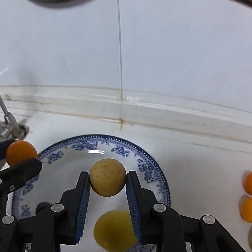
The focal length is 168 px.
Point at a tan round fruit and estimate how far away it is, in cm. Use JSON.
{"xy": [107, 181], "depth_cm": 10.6}
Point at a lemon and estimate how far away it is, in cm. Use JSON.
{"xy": [115, 231], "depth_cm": 14.4}
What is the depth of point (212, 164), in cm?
23.7
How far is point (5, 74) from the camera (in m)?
0.351
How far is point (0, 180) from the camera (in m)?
0.101
